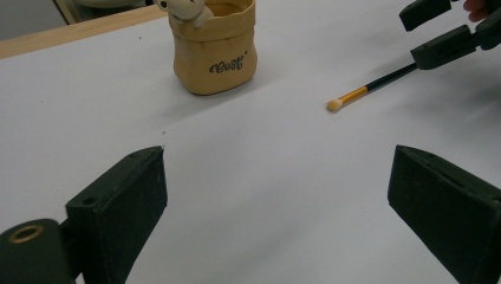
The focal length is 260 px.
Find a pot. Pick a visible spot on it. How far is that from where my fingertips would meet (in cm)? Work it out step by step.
Where the fingertips would meet: pixel (272, 159), depth ≈ 11.4 cm
Pot: pixel (214, 50), depth ≈ 22.3 cm
Ahead = object depth - fingertip depth = 22.3 - 11.4 = 10.9 cm
Right of the fingertips ≈ -4.1 cm
Down from the fingertips ≈ -8.7 cm
Distance = sqrt(ahead^2 + right^2 + down^2) = sqrt(10.9^2 + (-4.1)^2 + (-8.7)^2) = 14.5 cm
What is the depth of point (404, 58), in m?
0.301
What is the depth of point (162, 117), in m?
0.245
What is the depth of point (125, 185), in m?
0.071
